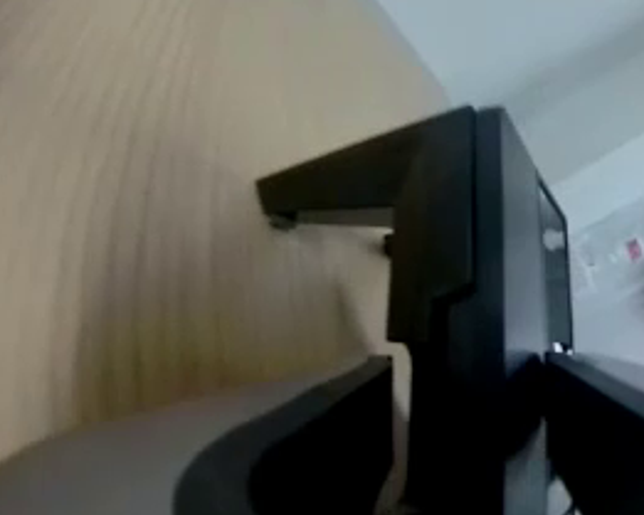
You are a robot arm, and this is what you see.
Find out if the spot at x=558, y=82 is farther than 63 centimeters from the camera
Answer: Yep
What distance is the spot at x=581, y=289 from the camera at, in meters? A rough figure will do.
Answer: Looks like 1.35 meters.
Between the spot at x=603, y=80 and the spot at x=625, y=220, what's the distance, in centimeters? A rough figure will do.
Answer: About 79 centimeters apart.
